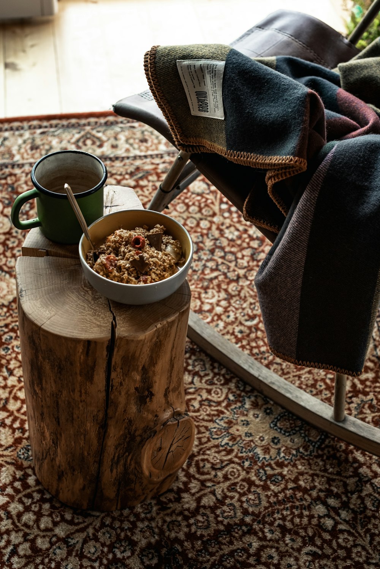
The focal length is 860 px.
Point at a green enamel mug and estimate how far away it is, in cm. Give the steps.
Location: (56, 195)
Endpoints: (39, 227), (92, 154)
Apparent size = √((92 - 39)² + (227 - 154)²) = 90 px
Real size ≈ 11.7 cm
Distance from the camera = focal length · real size / apparent size = 860 · 11.7 / 90 = 111.8 cm
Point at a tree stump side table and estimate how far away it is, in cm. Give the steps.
Location: (100, 379)
Endpoints: (107, 188), (127, 505)
Apparent size = √((127 - 107)² + (505 - 188)²) = 318 px
Real size ≈ 41.6 cm
Distance from the camera = focal length · real size / apparent size = 860 · 41.6 / 318 = 112.5 cm
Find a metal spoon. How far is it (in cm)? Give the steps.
Location: (80, 219)
Endpoints: (65, 184), (97, 260)
Apparent size = √((97 - 65)² + (260 - 184)²) = 82 px
Real size ≈ 10.0 cm
Distance from the camera = focal length · real size / apparent size = 860 · 10.0 / 82 = 104.9 cm
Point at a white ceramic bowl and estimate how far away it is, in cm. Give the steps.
Location: (130, 224)
Endpoints: (79, 242), (189, 268)
Apparent size = √((189 - 79)² + (268 - 242)²) = 113 px
Real size ≈ 14.0 cm
Distance from the camera = focal length · real size / apparent size = 860 · 14.0 / 113 = 106.5 cm
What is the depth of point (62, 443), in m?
1.185
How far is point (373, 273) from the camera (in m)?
1.038
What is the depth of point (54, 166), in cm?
113.1
